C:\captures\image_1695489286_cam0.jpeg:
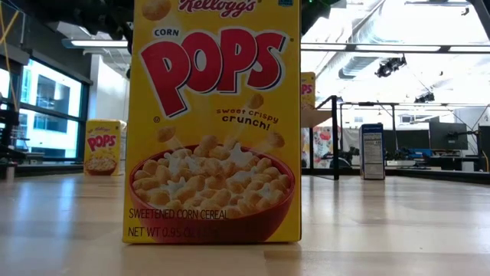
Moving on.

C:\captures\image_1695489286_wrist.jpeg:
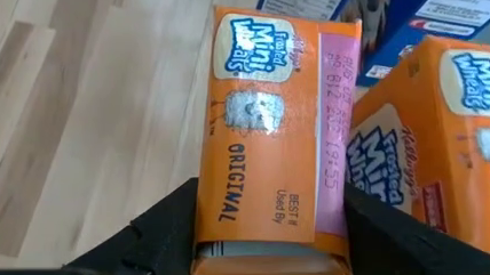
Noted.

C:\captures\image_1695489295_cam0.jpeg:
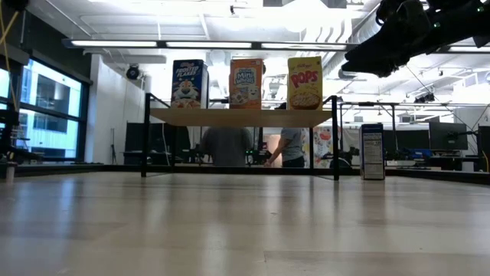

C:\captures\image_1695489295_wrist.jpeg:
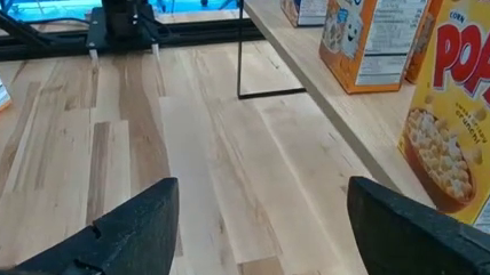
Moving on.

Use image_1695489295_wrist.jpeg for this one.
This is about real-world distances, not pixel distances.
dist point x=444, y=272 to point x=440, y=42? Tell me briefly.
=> 6 inches
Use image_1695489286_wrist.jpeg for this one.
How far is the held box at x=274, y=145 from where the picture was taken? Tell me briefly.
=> 3 inches.
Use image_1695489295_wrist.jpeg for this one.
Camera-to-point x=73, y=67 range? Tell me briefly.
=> Depth: 24 inches.
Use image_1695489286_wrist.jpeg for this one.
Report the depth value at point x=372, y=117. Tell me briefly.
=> About 6 inches from the camera.
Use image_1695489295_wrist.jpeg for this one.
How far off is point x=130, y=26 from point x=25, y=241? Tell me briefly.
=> Looks like 17 inches.
